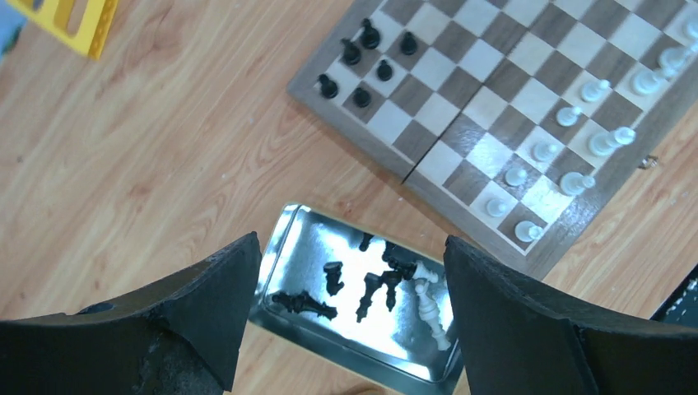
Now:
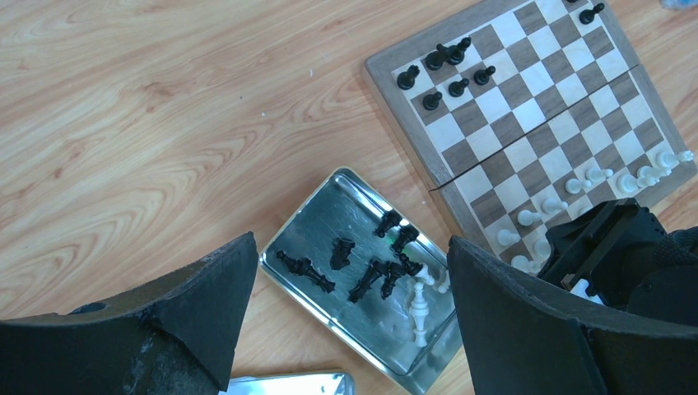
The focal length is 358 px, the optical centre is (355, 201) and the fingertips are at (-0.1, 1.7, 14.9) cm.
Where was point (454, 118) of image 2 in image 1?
[394, 103]
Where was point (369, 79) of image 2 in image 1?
[298, 103]
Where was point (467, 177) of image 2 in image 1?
[429, 158]
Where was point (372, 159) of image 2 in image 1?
[333, 176]
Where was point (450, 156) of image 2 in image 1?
[403, 144]
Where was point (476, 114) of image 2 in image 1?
[416, 88]
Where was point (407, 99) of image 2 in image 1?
[338, 106]
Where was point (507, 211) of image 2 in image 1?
[490, 176]
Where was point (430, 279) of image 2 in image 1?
[432, 276]
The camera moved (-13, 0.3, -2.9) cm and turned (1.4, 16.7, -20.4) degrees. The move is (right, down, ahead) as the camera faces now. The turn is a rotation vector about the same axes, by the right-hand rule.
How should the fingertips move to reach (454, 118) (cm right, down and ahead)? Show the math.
Same point in image 1: (394, 103)
Lens distortion: small
Without the rotation = (394, 103) rotated by (-1.4, -16.7, 20.4) degrees = (321, 114)
Parallax in x = 321 - 454 = -133 px
Pixels from centre = 321 - 355 = -34 px
Depth = (focal length * move right - pixels from centre * move ahead) / parallax = (358 * (-13) - (-34) * (-2.9)) / (-133) = (-4654 - 98.6) / (-133) = -4752.6 / (-133) = 35.7 cm
Right of the camera = (x - centre x) * depth / focal length = (454 - 355) * 35.7 / 358 = 9.9 cm
Down from the camera = (y - centre y) * depth / focal length = (118 - 201) * 35.7 / 358 = -8.3 cm
Offset = (right, down, depth) - fingertips = (9.9, -8.3, 35.7) - (-0.1, 1.7, 14.9) = (10.0, -10.0, 20.8) cm
Between the fingers? no
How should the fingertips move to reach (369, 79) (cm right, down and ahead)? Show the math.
Same point in image 1: (298, 103)
Lens distortion: small
Without the rotation = (298, 103) rotated by (-1.4, -16.7, 20.4) degrees = (227, 71)
Parallax in x = 227 - 369 = -142 px
Pixels from centre = 227 - 355 = -128 px
Depth = (focal length * move right - pixels from centre * move ahead) / parallax = (358 * (-13) - (-128) * (-2.9)) / (-142) = (-4654 - 371.2) / (-142) = -5025.2 / (-142) = 35.4 cm
Right of the camera = (x - centre x) * depth / focal length = (369 - 355) * 35.4 / 358 = 1.4 cm
Down from the camera = (y - centre y) * depth / focal length = (79 - 201) * 35.4 / 358 = -12.1 cm
Offset = (right, down, depth) - fingertips = (1.4, -12.1, 35.4) - (-0.1, 1.7, 14.9) = (1.5, -13.8, 20.5) cm
Between the fingers? no
